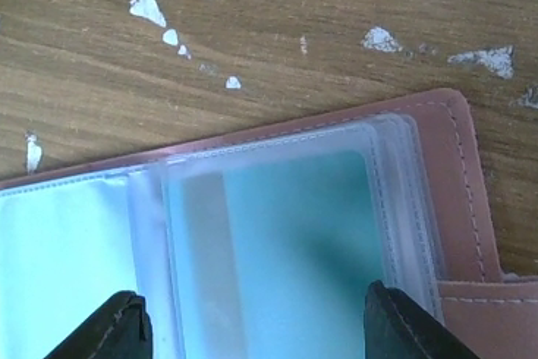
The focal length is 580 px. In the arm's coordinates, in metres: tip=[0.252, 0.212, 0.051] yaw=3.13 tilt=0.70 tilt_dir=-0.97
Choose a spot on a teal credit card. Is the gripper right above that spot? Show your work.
Teal credit card: at (277, 243)
Where the gripper would land: (311, 295)
Gap right in the image ≈ -0.008 m
Gap up in the image ≈ 0.010 m
Image right, in the arm's axes = (cos(yaw), sin(yaw)) = (cos(3.13), sin(3.13)) = (-1.000, 0.012)
Image up, in the arm's axes = (-sin(yaw), cos(yaw)) = (-0.012, -1.000)
Move = gap right × image right + gap up × image up = -0.008 × (-1.000, 0.012) + 0.010 × (-0.012, -1.000) = (0.008, -0.010) m
New position = tip + move = (0.252, 0.212) + (0.008, -0.010) = (0.260, 0.202) m
Distance to move = √(0.008² + (-0.010)²) = 0.013 m
Lined up (within 0.02 m)? 0.013 < 0.02, so yes
